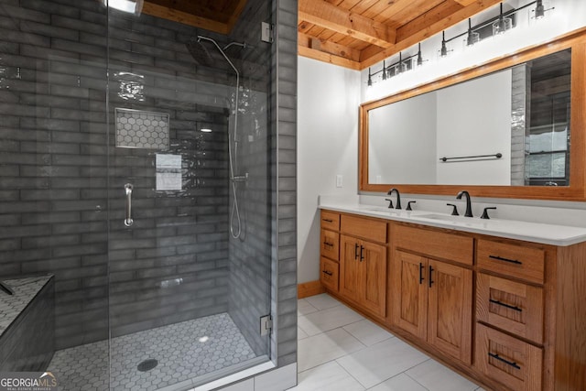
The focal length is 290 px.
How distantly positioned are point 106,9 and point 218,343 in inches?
91.4

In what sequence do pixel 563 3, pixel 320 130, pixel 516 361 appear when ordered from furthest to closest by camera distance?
pixel 320 130 → pixel 563 3 → pixel 516 361

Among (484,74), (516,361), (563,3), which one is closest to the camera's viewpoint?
(516,361)

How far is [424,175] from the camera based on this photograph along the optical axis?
2.68 m

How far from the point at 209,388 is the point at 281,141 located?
138 centimetres

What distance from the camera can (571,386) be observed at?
4.83 feet

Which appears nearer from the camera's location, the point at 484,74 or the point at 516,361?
the point at 516,361

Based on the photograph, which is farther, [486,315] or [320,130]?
[320,130]

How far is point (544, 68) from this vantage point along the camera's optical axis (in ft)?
6.22

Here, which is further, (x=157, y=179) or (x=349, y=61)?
(x=349, y=61)

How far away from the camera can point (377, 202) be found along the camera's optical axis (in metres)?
3.11

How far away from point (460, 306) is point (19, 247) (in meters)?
2.76

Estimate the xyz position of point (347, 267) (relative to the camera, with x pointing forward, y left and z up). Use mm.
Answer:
(2699, -504, -669)

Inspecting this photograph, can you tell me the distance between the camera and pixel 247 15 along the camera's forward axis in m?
1.96

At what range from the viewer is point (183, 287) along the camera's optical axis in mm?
2236

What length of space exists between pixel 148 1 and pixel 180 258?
1854mm

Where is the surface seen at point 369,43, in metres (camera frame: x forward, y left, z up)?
(3.10, -0.81, 1.62)

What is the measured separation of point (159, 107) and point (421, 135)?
2249 mm

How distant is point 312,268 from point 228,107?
182cm

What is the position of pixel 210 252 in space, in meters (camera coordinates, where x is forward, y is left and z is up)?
(2.34, 0.67, -0.46)

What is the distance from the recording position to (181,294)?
2225 millimetres

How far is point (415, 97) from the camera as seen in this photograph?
275cm

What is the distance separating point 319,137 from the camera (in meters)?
3.05
